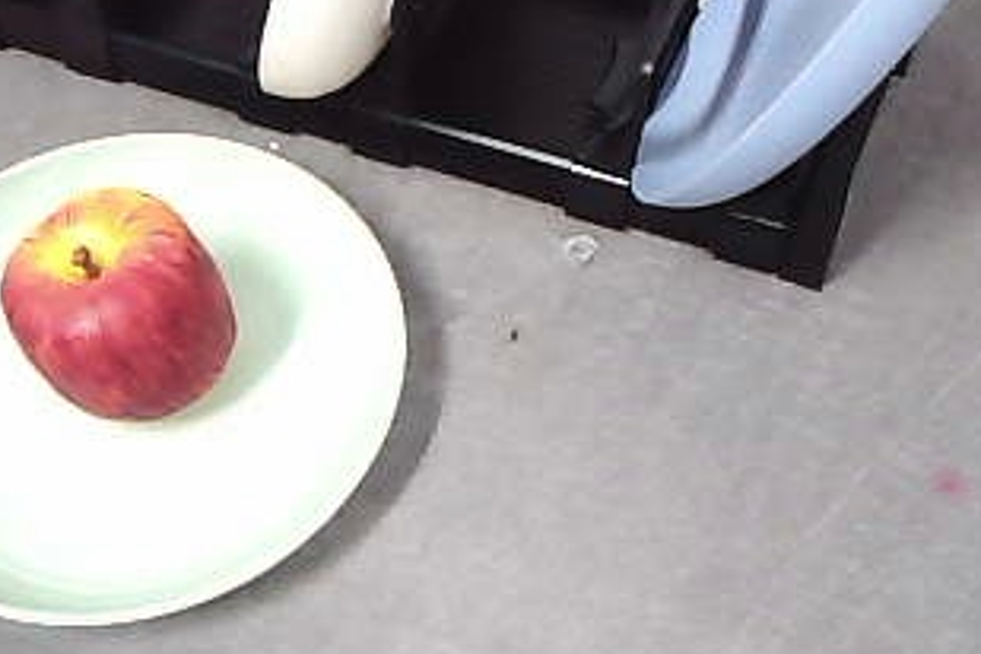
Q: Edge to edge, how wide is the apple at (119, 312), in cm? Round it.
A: ~7 centimetres
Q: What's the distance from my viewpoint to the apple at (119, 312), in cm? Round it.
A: ~45 centimetres
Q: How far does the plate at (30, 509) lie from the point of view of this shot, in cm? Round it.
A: ~49 centimetres
